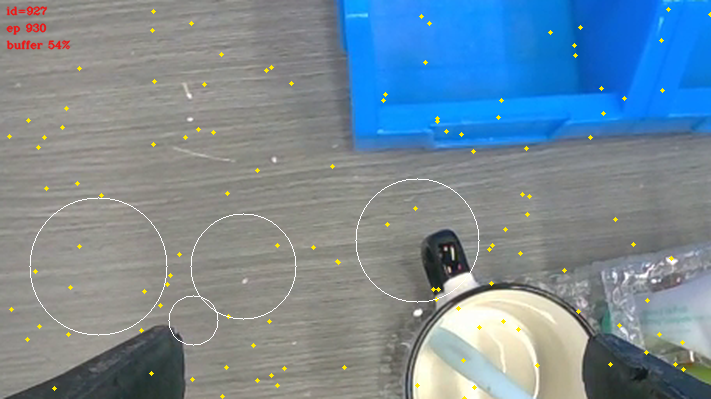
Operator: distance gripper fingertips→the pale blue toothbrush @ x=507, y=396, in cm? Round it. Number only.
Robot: 15
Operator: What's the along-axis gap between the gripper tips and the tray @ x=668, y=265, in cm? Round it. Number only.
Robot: 11
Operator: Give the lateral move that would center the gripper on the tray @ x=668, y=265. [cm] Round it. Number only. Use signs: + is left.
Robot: -13
